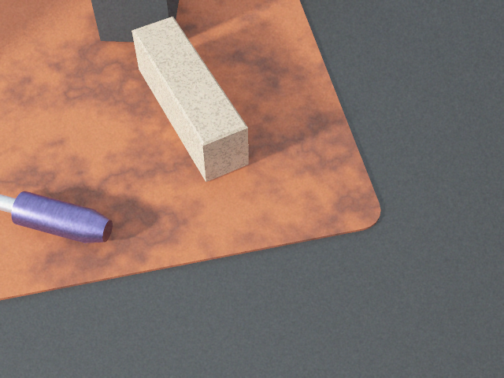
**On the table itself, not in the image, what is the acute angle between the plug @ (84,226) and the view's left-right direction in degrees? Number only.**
17

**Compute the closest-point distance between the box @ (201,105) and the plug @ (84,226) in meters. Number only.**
0.038

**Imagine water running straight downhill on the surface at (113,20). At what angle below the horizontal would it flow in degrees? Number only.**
90

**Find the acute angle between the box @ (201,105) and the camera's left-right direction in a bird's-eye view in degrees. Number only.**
62

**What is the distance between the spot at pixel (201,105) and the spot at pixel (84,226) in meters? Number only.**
0.060

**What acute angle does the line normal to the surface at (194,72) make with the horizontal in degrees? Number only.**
90

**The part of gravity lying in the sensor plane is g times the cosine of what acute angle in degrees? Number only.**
55

